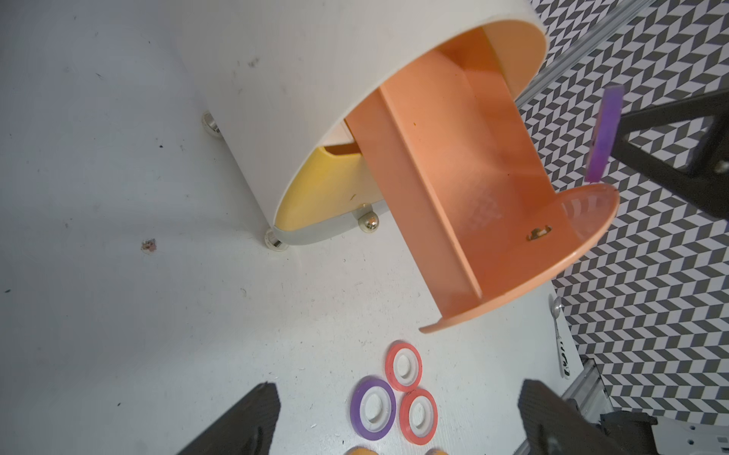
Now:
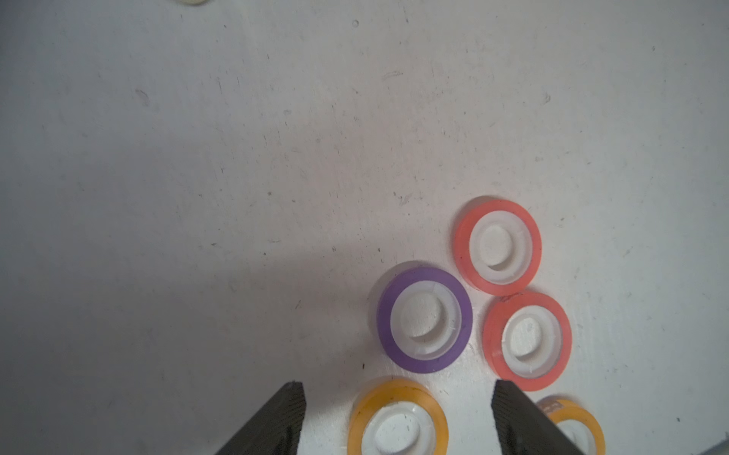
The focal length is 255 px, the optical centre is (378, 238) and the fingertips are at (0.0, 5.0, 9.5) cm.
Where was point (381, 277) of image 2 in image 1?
[353, 386]
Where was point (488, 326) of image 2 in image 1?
[402, 410]
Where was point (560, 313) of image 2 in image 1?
[432, 399]
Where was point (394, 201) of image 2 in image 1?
[359, 344]
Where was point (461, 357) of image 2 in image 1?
[391, 429]
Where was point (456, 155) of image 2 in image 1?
[385, 320]
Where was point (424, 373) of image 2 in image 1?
[374, 441]
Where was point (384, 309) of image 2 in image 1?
[356, 404]
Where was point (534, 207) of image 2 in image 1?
[417, 345]
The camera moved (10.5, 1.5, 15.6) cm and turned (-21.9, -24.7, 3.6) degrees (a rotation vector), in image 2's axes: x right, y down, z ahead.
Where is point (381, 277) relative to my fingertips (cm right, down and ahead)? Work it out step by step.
Same point in image 1: (353, 386)
Lens distortion: small
Without the rotation = (353, 386) rotated by (21.9, 24.7, -3.6) degrees = (469, 276)
Disparity in x = 469 − 381 = 88 px
Pixels from centre = 469 − 378 = 91 px
Depth = (focal length × move right − pixels from centre × move ahead) / disparity = (255 × 10.5 − 91 × 15.6) / 88 = (2677.5 − 1419.6) / 88 = 1257.9 / 88 = 14.3 cm
Right of the camera = (x − centre x) × depth / focal length = (381 − 378) × 14.3 / 255 = 0.2 cm
Down from the camera = (y − centre y) × depth / focal length = (277 − 238) × 14.3 / 255 = 2.2 cm
Offset = (right, down, depth) − fingertips = (0.2, 2.2, 14.3) − (0.0, 5.0, 9.5) = (0.2, -2.8, 4.8) cm
Between the fingers? no
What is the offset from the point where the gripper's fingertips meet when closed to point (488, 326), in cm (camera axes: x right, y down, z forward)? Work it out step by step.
Same point in image 1: (402, 410)
Lens distortion: small
Without the rotation = (402, 410) rotated by (21.9, 24.7, -3.6) degrees = (520, 300)
Disparity in x = 520 − 488 = 32 px
Pixels from centre = 520 − 378 = 142 px
Depth = (focal length × move right − pixels from centre × move ahead) / disparity = (255 × 10.5 − 142 × 15.6) / 32 = (2677.5 − 2215.2) / 32 = 462.3 / 32 = 14.4 cm
Right of the camera ≈ 6.1 cm
Down from the camera ≈ 4.6 cm
Offset = (right, down, depth) − fingertips = (6.1, 4.6, 14.4) − (0.0, 5.0, 9.5) = (6.1, -0.4, 4.9) cm
Between the fingers? no
